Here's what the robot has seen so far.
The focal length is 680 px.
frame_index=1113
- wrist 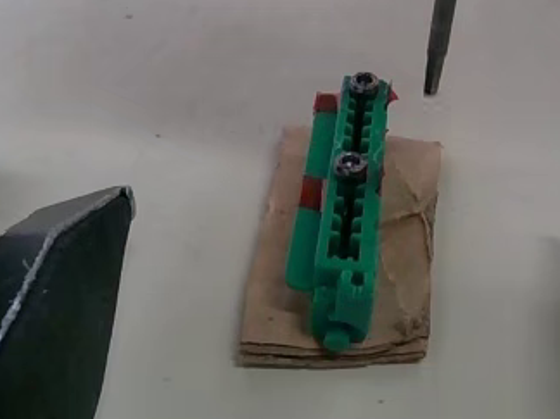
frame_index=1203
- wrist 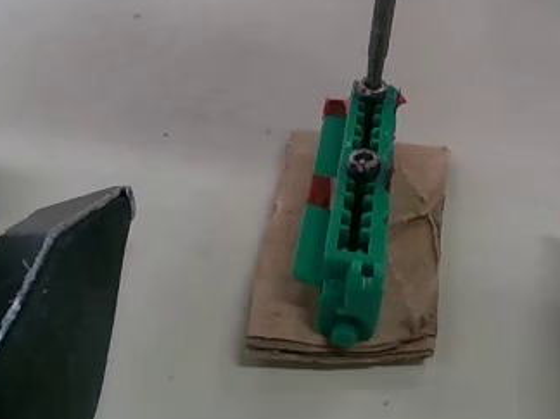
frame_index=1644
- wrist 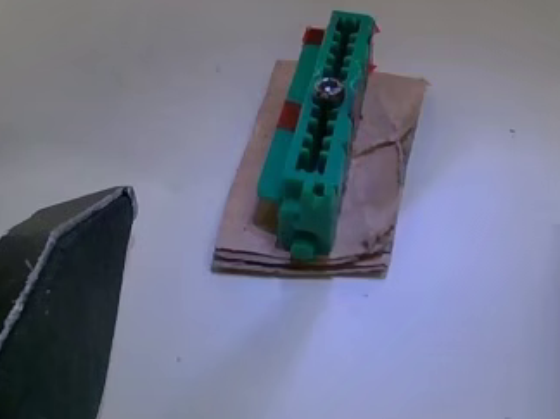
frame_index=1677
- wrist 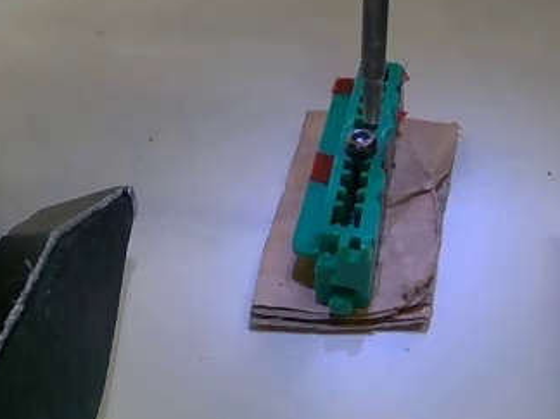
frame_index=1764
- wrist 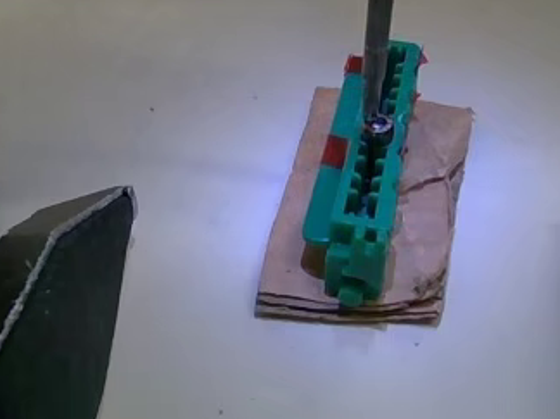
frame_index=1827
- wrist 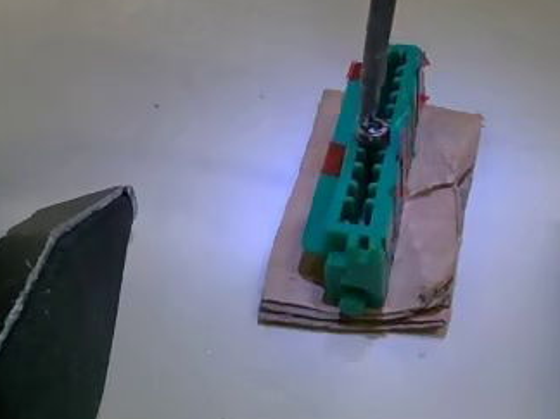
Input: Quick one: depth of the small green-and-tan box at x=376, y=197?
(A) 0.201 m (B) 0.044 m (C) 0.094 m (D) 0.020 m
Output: (C)
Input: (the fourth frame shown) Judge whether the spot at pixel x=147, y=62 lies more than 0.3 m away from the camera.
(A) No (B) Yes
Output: (A)
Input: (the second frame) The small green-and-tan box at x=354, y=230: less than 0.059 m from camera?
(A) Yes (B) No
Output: (B)
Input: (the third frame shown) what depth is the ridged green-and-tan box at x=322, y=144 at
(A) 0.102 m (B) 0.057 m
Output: (A)
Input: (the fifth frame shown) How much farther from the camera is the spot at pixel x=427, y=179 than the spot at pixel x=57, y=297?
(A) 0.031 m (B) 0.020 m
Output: (A)
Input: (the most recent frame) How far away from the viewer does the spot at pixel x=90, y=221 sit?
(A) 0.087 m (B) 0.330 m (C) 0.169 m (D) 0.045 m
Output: (A)
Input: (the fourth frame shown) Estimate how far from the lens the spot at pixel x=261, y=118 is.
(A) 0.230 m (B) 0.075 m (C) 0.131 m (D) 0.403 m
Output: (C)
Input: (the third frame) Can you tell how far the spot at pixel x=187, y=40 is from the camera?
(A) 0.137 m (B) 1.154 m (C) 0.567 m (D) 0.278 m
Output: (A)
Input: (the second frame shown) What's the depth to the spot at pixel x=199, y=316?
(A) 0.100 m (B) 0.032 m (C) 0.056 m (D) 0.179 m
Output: (A)
